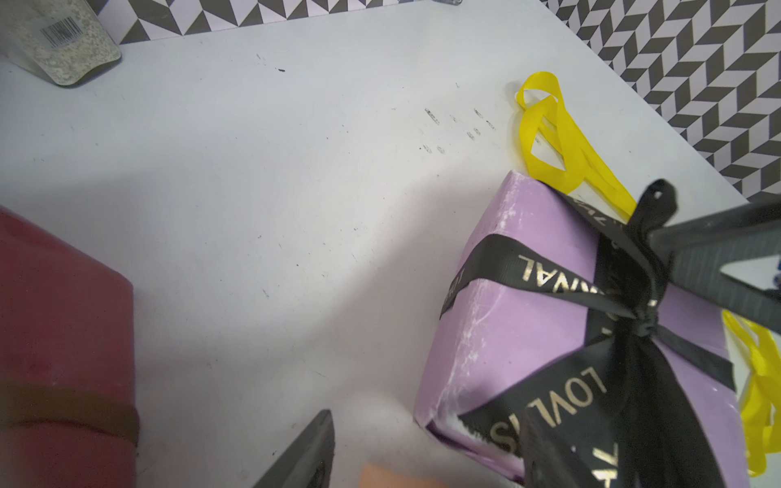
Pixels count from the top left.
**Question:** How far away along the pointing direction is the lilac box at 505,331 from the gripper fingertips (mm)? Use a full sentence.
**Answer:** The gripper's remaining advance to be level with the lilac box at 505,331 is 28 millimetres.

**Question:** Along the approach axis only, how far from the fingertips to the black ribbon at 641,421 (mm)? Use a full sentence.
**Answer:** The approach-axis offset between the TCP and the black ribbon at 641,421 is 7 millimetres.

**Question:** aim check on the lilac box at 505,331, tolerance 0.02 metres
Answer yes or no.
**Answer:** No.

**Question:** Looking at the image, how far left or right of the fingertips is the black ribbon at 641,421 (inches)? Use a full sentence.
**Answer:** The side offset from the fingertips to the black ribbon at 641,421 works out to 3.6 inches right.

